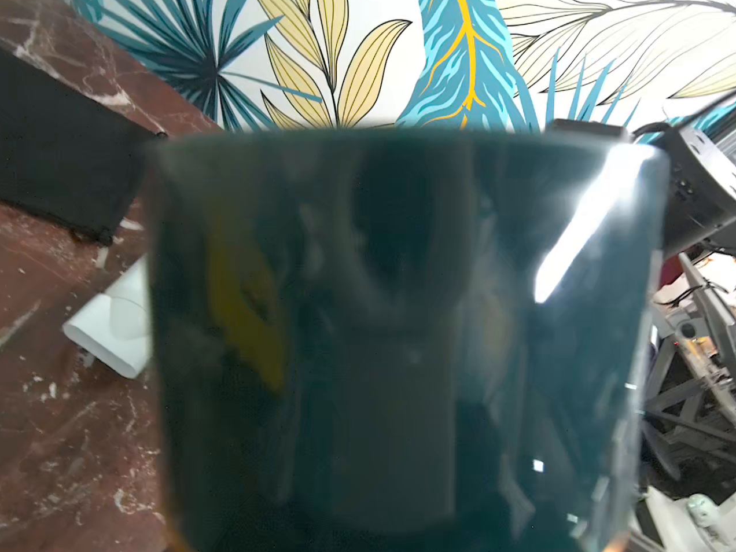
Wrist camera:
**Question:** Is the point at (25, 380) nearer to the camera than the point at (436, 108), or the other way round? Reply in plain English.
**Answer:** Should be the point at (25, 380).

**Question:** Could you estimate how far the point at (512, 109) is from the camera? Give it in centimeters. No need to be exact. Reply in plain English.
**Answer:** That's 68 centimeters.

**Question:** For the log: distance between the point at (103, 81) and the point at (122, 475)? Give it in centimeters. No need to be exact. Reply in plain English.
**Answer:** About 53 centimeters, straight-line.

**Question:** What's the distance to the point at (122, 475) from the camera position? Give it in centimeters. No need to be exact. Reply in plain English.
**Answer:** Somewhere near 35 centimeters.

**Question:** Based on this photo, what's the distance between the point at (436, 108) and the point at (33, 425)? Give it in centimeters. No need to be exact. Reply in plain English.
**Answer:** Approximately 67 centimeters.

